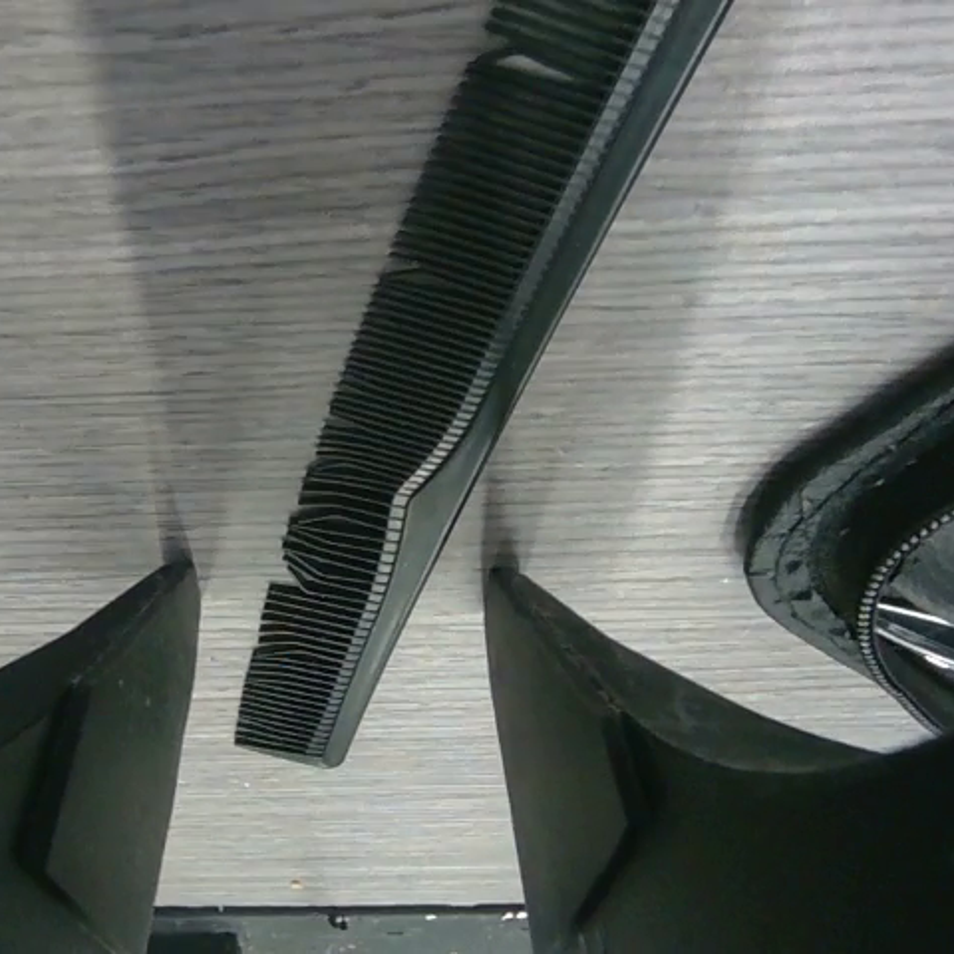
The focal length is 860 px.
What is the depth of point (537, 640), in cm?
10.7
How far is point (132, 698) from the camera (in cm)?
10.5
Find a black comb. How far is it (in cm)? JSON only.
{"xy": [567, 94], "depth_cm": 9.1}
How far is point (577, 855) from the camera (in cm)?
9.0
